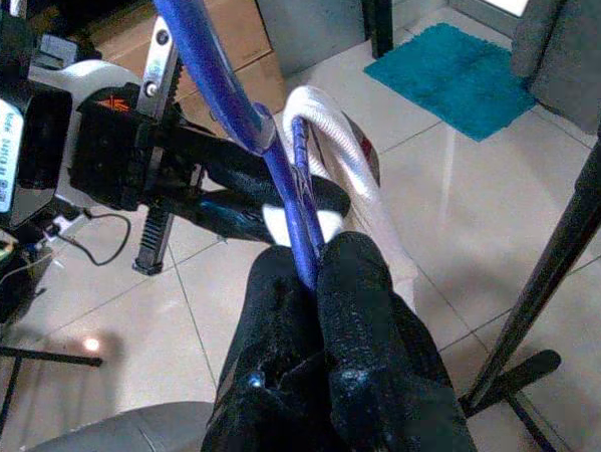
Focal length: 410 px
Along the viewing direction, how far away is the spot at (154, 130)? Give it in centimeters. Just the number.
15.7
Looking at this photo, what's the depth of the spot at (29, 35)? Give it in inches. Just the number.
5.0
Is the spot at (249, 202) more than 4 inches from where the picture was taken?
yes
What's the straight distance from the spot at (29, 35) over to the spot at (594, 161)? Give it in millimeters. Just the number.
310
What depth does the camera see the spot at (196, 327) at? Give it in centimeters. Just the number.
100.9
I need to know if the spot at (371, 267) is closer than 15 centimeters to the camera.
yes
